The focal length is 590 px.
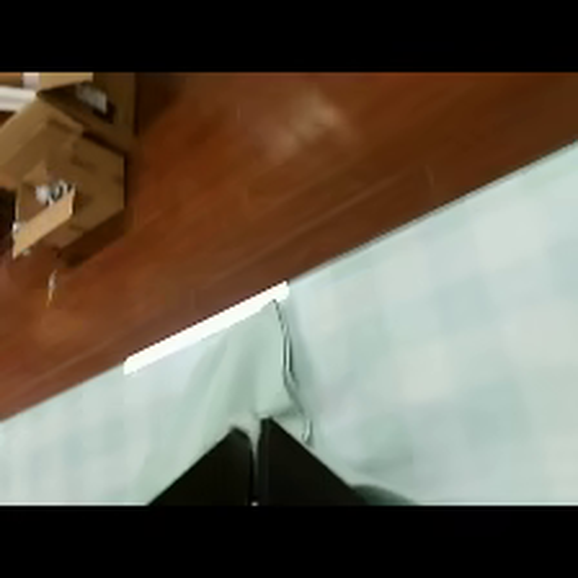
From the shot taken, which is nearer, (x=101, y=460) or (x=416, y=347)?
(x=416, y=347)

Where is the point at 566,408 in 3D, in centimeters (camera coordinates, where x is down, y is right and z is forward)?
(5.0, 18.1, 34.1)

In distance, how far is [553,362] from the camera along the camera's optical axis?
13.89 inches

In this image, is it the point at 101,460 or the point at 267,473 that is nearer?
the point at 267,473

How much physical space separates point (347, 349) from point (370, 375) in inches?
1.19

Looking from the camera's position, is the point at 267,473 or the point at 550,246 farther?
the point at 550,246

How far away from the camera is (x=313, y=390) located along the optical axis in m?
0.46

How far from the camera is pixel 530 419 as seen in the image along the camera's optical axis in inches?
13.87

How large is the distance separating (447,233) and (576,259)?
89 millimetres

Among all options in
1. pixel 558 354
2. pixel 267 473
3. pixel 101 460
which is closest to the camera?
pixel 267 473

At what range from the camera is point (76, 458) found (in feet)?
2.12

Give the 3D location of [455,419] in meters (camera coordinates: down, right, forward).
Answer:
(0.063, 0.132, 0.381)

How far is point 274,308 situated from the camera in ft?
1.69

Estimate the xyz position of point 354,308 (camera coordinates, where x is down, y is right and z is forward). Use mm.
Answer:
(-10, 81, 459)

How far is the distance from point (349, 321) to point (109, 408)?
299mm

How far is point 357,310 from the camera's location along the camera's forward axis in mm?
456

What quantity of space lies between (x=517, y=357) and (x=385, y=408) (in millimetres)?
94

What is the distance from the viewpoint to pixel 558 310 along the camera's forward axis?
360mm

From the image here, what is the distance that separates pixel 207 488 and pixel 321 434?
320 mm

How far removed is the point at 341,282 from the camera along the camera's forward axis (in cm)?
47.4

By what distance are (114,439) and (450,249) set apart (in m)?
0.38

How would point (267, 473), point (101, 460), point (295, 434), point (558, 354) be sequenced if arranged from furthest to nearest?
point (101, 460) > point (295, 434) > point (558, 354) > point (267, 473)

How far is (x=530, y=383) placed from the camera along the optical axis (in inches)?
14.09
